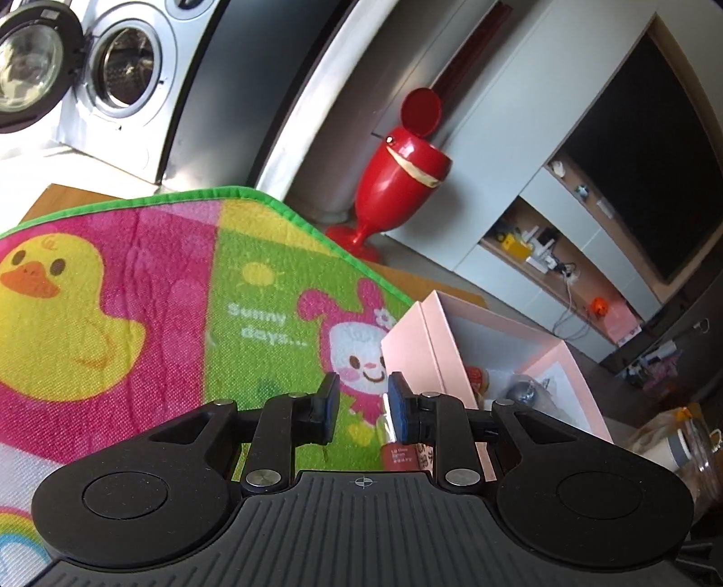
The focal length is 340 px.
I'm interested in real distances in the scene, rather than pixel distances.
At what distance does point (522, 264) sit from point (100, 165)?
7.027 feet

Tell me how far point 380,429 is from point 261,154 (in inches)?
39.29

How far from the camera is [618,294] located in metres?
2.04

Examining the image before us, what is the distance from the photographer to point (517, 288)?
5.981 ft

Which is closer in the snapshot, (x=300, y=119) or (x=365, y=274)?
(x=365, y=274)

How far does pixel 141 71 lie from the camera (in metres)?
0.83

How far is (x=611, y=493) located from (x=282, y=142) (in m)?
1.09

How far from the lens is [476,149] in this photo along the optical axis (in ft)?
4.41

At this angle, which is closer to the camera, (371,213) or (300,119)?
(300,119)

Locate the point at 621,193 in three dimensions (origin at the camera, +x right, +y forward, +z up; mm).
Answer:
(1488, 1444, 600)

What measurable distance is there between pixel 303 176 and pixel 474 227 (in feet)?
2.85

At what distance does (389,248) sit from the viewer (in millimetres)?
1585

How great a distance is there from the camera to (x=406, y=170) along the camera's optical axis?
1.00 meters

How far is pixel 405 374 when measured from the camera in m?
0.23

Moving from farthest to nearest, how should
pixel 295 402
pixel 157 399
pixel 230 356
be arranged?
1. pixel 230 356
2. pixel 157 399
3. pixel 295 402

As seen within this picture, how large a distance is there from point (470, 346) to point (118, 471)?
0.866ft

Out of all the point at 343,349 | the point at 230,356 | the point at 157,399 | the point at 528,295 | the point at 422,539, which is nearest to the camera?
the point at 422,539

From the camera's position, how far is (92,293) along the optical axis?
154mm

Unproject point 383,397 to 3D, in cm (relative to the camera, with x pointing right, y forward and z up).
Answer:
(1.5, 22.9, -7.0)

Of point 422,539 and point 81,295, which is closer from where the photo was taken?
point 422,539

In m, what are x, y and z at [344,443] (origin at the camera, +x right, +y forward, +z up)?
(-0.011, 0.188, -0.087)

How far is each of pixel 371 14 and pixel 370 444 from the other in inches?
39.14

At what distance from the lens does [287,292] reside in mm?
249
